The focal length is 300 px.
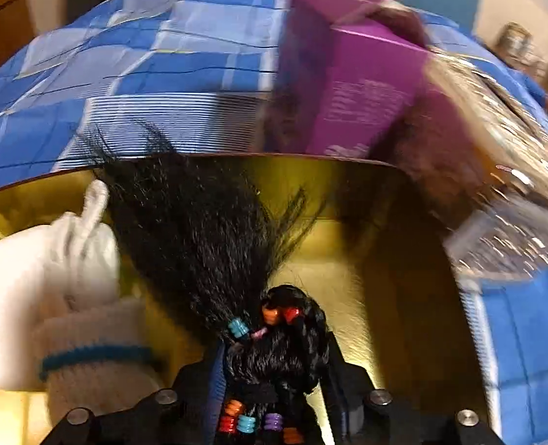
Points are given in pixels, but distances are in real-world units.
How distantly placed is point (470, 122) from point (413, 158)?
0.043m

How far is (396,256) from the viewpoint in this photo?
15.8 centimetres

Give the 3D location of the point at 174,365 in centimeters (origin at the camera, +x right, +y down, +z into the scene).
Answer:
(-4.8, 6.7, 12.7)

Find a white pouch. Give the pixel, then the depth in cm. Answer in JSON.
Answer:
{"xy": [78, 255], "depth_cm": 10.7}

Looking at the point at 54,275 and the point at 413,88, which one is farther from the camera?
the point at 413,88

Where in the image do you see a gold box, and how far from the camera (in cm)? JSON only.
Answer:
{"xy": [407, 309], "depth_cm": 14.3}

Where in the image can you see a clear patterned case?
[510, 192]

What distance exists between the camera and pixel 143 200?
128 mm

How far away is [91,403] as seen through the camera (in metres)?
0.077

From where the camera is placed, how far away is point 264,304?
111 millimetres

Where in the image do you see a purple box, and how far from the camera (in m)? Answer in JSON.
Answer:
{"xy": [353, 80], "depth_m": 0.134}

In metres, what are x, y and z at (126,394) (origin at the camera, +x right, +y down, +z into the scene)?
(-0.053, 0.060, 0.085)

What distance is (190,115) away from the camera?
0.807 ft

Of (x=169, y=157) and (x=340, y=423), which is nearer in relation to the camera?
(x=340, y=423)

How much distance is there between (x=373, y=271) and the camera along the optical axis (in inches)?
6.68

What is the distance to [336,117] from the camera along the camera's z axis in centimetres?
15.1

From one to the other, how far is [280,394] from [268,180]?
0.105m

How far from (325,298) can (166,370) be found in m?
0.091

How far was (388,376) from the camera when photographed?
0.132m

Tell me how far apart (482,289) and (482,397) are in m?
0.117
